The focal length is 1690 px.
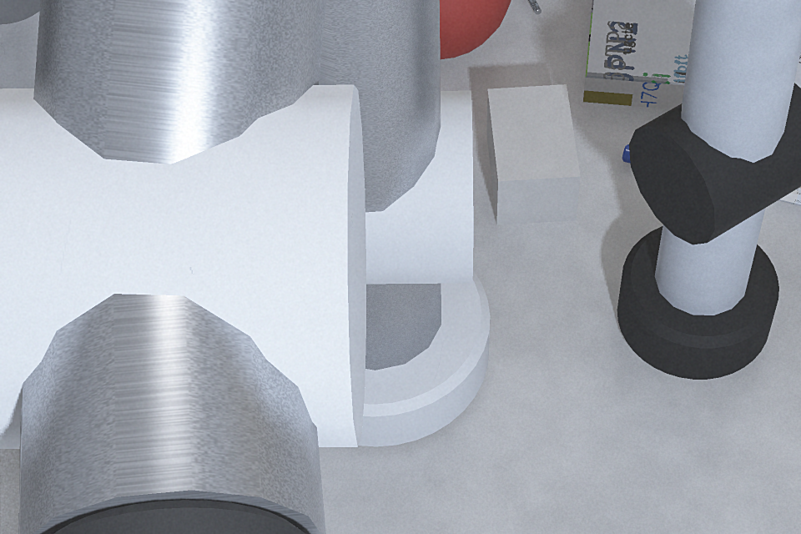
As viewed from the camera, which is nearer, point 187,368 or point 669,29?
point 187,368

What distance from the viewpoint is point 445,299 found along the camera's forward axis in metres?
0.786

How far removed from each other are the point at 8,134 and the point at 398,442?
0.445m

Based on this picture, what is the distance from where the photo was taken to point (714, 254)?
2.423ft

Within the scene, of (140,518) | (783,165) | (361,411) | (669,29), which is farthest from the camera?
(669,29)

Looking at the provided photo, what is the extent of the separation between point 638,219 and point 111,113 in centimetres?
53.9

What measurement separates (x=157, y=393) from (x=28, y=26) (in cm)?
24.6

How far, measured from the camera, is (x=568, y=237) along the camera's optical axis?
848mm

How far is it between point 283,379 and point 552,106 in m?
0.528

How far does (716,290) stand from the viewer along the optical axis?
761 millimetres

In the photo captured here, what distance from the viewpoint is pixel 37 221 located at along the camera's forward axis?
0.342 metres

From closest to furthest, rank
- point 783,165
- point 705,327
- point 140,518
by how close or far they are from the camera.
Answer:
point 140,518 → point 783,165 → point 705,327

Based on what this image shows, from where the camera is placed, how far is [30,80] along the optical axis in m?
0.549

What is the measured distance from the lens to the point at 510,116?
2.786 feet

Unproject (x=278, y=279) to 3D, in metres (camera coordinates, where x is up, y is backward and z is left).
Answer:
(-0.003, -0.339, 0.025)

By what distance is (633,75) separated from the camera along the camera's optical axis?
88.2 centimetres

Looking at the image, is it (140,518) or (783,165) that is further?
(783,165)

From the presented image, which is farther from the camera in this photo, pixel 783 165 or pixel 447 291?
pixel 447 291

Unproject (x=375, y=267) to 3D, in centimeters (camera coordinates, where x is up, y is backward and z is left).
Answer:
(0.0, -68.3, 1.0)

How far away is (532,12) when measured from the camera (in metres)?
0.940

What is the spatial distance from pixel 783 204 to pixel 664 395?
133 mm

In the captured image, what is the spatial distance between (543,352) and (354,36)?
271 millimetres

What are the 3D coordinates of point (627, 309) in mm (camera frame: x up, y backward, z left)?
(-20, -790, -106)
